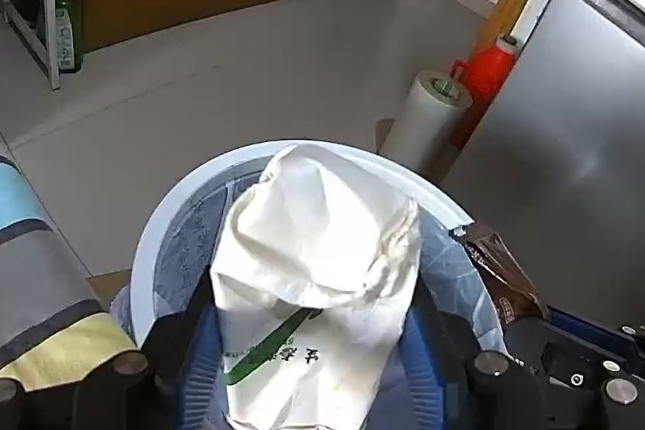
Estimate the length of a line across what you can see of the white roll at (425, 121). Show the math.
Real span ~ 11.5 cm
Endpoints: (401, 109), (449, 133)
Span in pixels = sqrt((449 - 401)**2 + (133 - 109)**2) = 54 px
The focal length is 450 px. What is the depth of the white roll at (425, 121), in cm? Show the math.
Depth = focal length * real span / span in pixels = 450 * 11.5 / 54 = 95.8 cm
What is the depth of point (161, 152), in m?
0.92
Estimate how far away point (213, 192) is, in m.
0.28
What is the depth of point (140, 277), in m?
0.21
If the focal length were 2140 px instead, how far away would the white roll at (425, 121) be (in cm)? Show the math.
Depth = focal length * real span / span in pixels = 2140 * 11.5 / 54 = 455.7 cm
